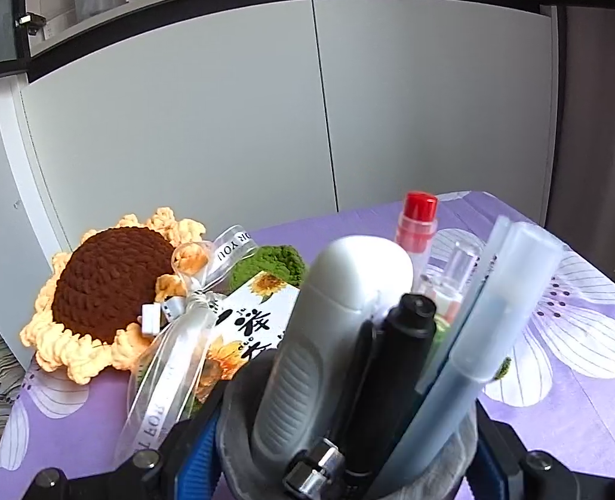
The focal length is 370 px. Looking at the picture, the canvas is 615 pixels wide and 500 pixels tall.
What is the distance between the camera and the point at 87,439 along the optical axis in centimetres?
20.5

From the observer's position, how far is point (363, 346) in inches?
2.62

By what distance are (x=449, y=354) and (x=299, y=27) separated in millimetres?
589

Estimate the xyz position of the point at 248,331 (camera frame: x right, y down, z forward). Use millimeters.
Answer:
(-40, 53, 237)

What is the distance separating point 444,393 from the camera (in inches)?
2.31

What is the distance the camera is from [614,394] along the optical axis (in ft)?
0.53

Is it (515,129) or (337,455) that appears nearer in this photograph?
(337,455)

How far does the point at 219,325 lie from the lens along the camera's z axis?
244mm

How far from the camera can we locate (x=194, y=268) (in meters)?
0.28

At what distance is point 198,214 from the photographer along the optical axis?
62.3cm

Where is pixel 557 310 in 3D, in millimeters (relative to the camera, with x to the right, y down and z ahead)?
(201, 44, 243)

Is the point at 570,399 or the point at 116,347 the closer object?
the point at 570,399

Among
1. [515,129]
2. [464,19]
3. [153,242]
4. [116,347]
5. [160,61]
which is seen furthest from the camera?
[515,129]

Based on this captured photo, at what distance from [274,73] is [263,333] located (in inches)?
17.93

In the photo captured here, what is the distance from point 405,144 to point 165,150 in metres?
0.42

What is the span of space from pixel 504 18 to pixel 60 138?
0.83 metres

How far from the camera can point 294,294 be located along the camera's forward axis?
260 mm

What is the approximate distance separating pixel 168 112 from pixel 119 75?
11.1 cm

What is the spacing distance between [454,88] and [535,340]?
53.7 centimetres

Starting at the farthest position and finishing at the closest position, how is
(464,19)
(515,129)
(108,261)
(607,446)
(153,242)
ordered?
(515,129) > (464,19) > (153,242) > (108,261) > (607,446)

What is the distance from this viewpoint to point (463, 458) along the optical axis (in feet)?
0.22

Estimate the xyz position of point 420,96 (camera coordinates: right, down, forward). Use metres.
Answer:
(0.193, -0.281, 0.597)

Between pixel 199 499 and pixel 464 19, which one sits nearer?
pixel 199 499
